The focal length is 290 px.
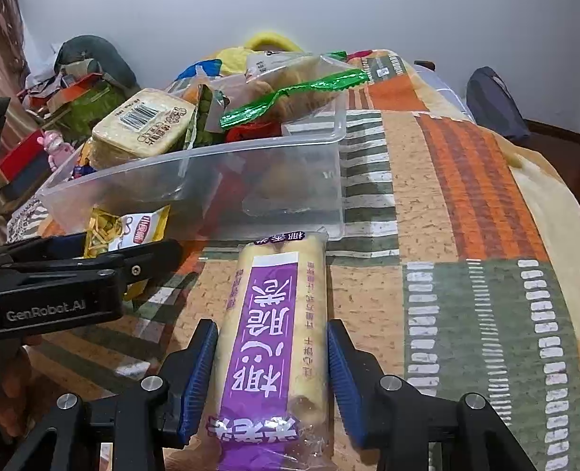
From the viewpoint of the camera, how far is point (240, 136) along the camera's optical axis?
0.15m

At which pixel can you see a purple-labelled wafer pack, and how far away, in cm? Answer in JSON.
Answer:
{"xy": [272, 346], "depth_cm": 9.9}

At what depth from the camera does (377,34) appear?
3.880 ft

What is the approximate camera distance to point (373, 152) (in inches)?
8.86

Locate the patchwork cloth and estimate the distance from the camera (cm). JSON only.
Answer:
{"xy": [466, 237], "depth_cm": 14.9}

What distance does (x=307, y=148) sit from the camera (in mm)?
130

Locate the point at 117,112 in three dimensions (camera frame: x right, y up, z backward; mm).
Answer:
(-119, 90, -168)

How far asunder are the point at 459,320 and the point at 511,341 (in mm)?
30

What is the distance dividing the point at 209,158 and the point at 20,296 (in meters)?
0.11

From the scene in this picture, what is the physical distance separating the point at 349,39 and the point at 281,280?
1545 millimetres

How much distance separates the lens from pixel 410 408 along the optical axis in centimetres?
6.2

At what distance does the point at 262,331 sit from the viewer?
0.343 feet

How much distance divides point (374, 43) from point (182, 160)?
5.001 feet

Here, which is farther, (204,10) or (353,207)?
(204,10)

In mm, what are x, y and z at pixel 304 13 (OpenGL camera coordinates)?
(95, 1122, -1159)

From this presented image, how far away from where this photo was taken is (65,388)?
117 mm

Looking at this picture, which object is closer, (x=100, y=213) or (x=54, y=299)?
(x=54, y=299)

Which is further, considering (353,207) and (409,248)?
(353,207)

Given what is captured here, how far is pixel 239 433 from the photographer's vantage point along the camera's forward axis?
75mm
